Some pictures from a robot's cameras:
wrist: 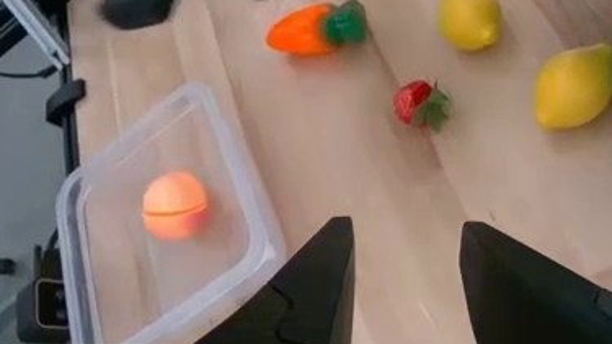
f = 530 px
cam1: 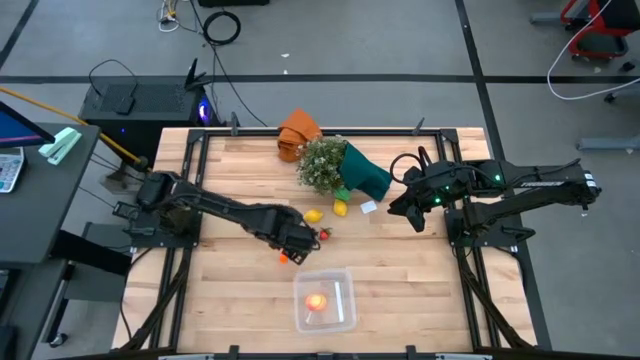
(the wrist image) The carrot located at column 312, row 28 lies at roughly 41.9 cm from the camera.
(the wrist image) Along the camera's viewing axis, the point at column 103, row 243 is 50.9 cm out.
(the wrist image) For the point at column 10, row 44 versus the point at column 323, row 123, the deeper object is the point at column 10, row 44.
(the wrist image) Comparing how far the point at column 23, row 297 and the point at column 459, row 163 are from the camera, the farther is the point at column 23, row 297.
